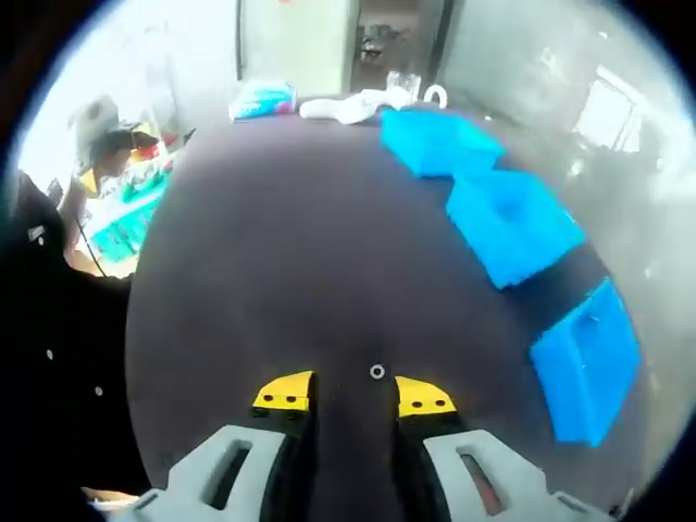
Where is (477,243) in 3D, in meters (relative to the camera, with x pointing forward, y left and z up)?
(0.202, -0.114, 0.025)

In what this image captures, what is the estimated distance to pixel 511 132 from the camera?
396 mm

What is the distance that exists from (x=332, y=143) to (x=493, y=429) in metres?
0.38

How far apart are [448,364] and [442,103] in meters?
0.68

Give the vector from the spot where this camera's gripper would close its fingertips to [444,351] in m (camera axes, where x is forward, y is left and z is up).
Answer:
(0.026, -0.051, -0.006)

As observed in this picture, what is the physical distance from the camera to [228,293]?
16.2 centimetres

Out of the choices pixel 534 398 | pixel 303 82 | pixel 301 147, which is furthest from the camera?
pixel 303 82

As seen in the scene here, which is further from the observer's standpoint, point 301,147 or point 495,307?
point 301,147

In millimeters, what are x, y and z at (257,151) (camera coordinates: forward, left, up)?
(280, 149, 170)

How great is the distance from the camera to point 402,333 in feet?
0.52

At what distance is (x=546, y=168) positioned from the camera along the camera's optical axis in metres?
0.35

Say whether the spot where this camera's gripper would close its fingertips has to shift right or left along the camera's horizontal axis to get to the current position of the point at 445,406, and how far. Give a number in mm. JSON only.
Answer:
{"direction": "right", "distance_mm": 22}

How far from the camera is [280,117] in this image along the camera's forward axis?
0.36m

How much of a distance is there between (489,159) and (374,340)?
0.993 ft

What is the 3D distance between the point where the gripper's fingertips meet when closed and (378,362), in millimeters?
21

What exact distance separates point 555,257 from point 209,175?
421mm

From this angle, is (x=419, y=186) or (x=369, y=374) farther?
(x=419, y=186)

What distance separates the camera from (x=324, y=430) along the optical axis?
0.387 ft

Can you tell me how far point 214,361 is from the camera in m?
0.13

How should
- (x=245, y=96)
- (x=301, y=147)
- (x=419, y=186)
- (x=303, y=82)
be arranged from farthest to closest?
(x=303, y=82)
(x=245, y=96)
(x=301, y=147)
(x=419, y=186)

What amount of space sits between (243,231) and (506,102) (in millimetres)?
621

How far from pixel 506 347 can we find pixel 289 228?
0.717ft

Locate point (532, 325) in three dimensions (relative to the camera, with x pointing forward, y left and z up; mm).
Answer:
(170, -165, -55)

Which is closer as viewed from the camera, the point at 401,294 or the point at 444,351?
the point at 444,351

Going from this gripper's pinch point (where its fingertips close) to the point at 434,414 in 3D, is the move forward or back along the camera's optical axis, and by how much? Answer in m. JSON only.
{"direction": "back", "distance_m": 0.057}

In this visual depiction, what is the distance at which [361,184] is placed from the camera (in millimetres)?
249

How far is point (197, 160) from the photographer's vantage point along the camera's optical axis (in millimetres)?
269
